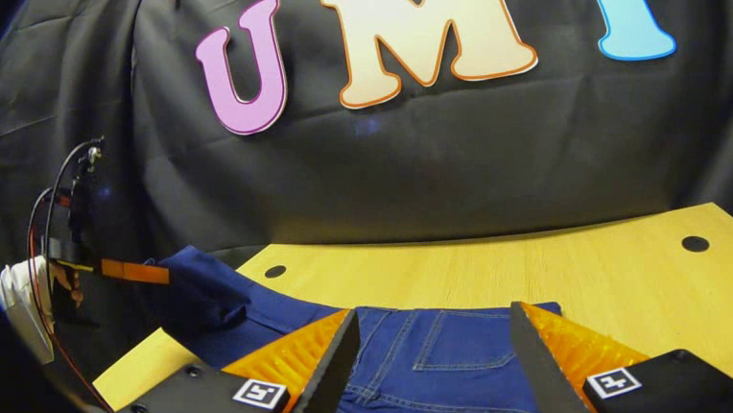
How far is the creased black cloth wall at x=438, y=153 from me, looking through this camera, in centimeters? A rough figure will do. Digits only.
53
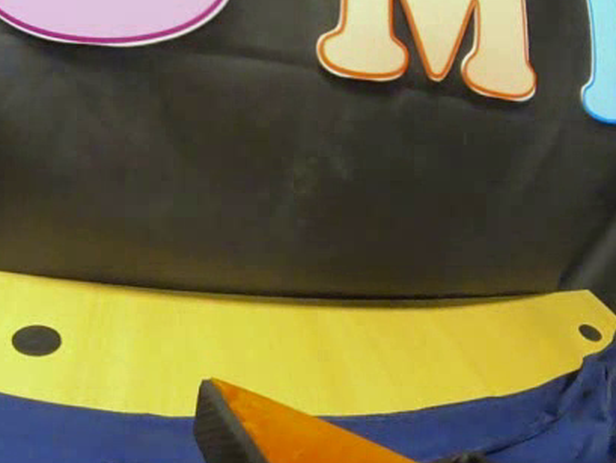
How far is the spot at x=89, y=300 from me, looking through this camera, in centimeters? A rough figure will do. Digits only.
54
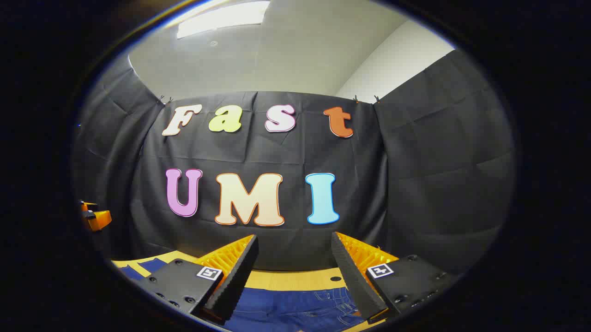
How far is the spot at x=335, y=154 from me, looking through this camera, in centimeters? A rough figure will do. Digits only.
86
